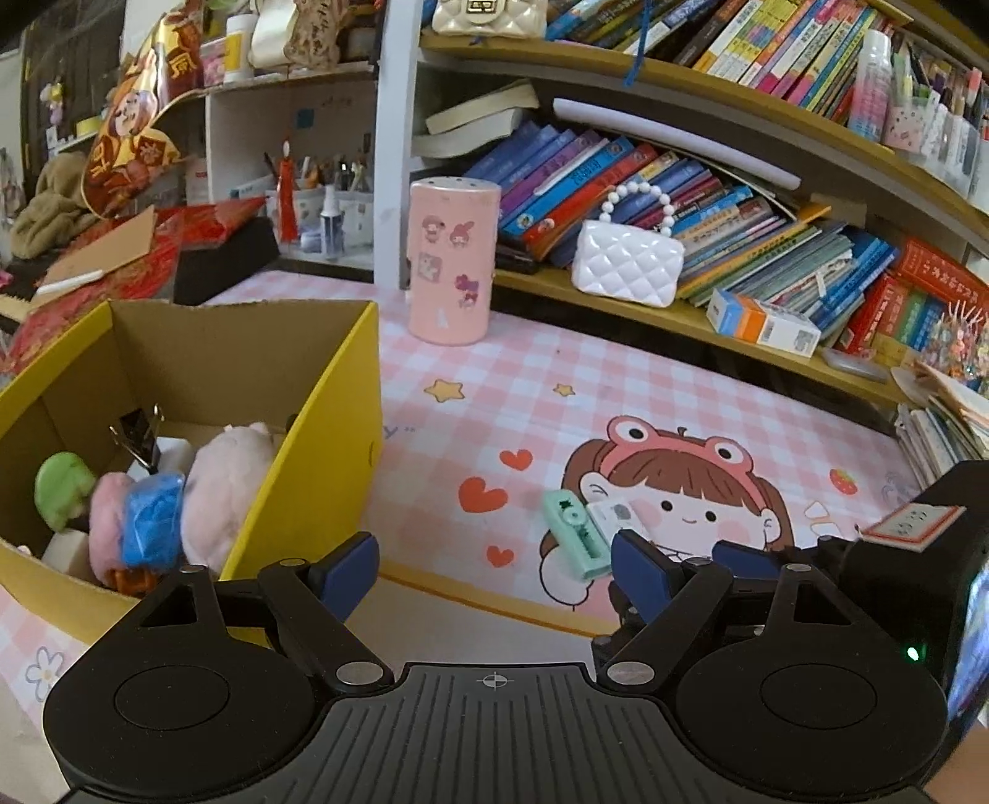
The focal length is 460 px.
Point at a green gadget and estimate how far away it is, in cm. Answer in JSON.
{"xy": [572, 532], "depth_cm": 27.7}
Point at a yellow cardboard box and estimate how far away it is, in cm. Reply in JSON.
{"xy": [322, 433], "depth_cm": 19.8}
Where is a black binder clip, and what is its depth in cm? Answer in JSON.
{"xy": [140, 433], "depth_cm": 23.1}
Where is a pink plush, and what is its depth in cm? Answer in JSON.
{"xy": [217, 489], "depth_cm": 19.5}
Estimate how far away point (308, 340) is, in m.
0.28
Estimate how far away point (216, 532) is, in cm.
18.6
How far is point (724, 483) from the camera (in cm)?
35.0
